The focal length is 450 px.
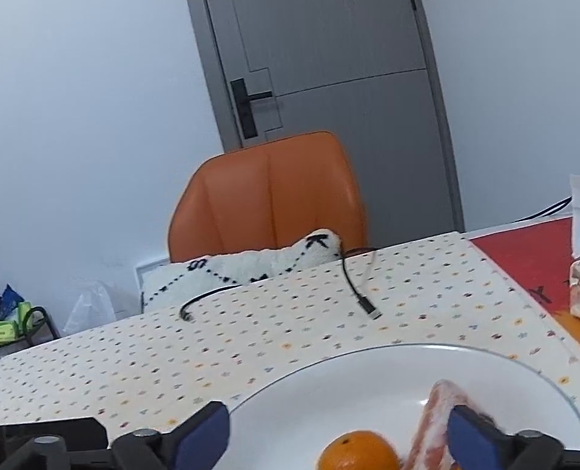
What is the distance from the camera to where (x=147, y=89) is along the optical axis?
1688 mm

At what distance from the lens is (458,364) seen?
0.253 m

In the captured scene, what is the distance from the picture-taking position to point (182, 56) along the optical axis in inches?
65.42

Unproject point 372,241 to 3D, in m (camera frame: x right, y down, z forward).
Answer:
(0.340, 0.026, 1.867)

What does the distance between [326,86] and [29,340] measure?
5.254 ft

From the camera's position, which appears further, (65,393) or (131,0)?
(131,0)

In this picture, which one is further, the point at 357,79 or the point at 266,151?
the point at 357,79

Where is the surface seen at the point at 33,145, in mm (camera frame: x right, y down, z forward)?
(-1105, -418, 1704)

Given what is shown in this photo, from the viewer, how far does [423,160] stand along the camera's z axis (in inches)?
70.49

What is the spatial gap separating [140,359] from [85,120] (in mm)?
1539

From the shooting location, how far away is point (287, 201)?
39.46 inches

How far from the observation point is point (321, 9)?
64.24 inches

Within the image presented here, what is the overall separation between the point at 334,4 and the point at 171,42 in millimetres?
645

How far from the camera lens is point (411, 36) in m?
1.665

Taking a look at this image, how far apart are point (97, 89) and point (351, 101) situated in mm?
1023

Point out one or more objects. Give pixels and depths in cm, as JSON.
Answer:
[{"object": "round orange mandarin", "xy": [359, 469], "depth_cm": 19.3}, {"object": "peeled pink pomelo wedge", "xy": [429, 460], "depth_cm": 18.3}, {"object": "round white plate", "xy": [300, 393], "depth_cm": 27.9}]

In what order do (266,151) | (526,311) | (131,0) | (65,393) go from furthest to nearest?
(131,0)
(266,151)
(65,393)
(526,311)

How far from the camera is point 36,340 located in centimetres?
176.7
